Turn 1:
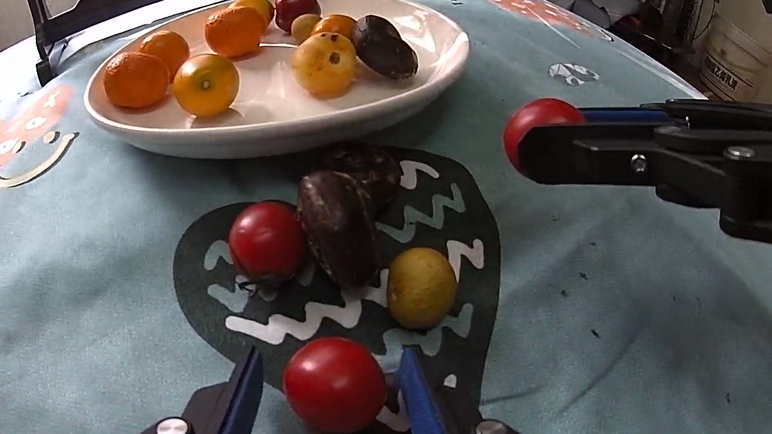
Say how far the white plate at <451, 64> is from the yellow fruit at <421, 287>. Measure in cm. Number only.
14.1
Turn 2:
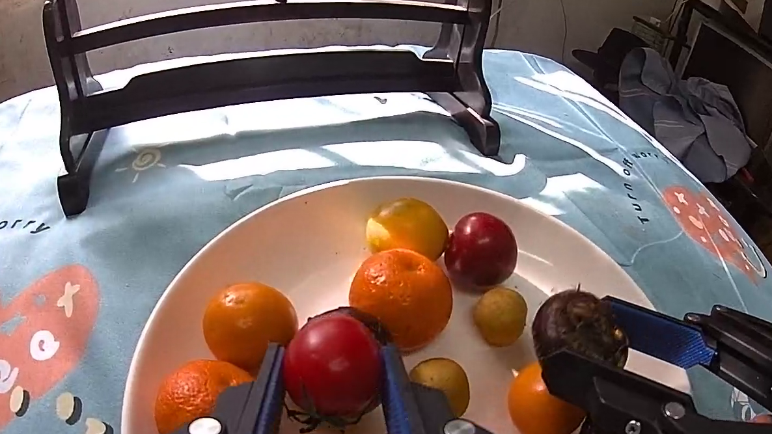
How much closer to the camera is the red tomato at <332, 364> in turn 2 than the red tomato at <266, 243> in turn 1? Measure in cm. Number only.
3.4
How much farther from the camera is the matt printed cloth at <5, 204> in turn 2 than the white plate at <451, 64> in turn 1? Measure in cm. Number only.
3.8
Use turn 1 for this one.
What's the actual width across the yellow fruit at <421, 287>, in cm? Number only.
2.4
